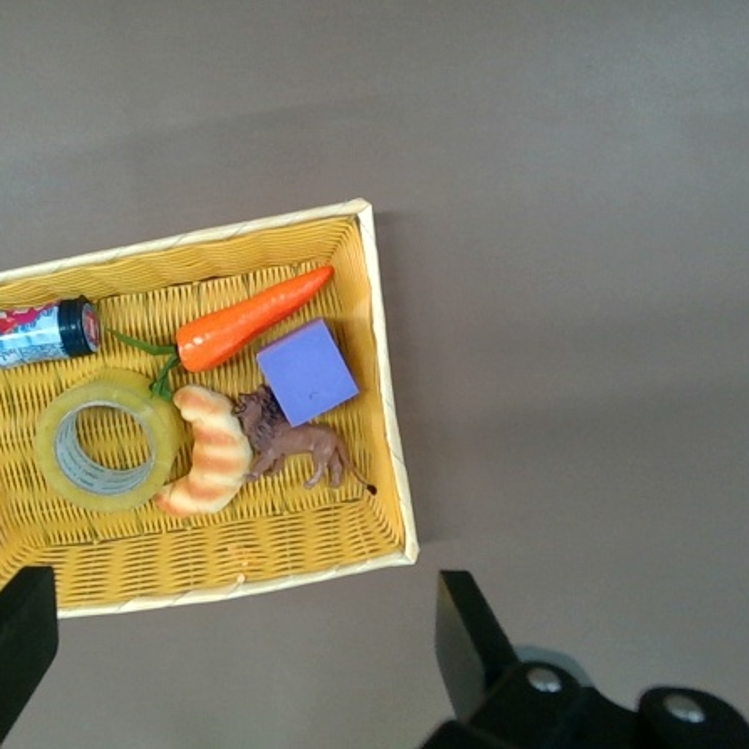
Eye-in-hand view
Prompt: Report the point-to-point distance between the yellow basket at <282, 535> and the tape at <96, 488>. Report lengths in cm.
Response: 16.4 cm

